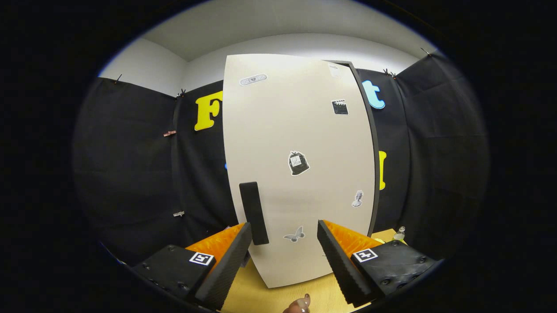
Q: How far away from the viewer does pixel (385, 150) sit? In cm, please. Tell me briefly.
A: The estimated depth of pixel (385, 150) from the camera is 80.1 cm.
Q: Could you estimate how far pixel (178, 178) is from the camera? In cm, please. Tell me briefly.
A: Pixel (178, 178) sits 86.5 cm from the camera.
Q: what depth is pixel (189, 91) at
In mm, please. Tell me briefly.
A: The camera is separated from pixel (189, 91) by 918 mm.
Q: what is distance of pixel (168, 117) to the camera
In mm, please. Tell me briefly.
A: The range from the camera to pixel (168, 117) is 879 mm.
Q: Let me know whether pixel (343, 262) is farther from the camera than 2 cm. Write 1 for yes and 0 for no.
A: 1
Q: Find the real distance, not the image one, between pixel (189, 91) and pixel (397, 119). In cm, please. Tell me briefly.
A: In the real scene, pixel (189, 91) and pixel (397, 119) are separated by 164.1 cm, point to point.
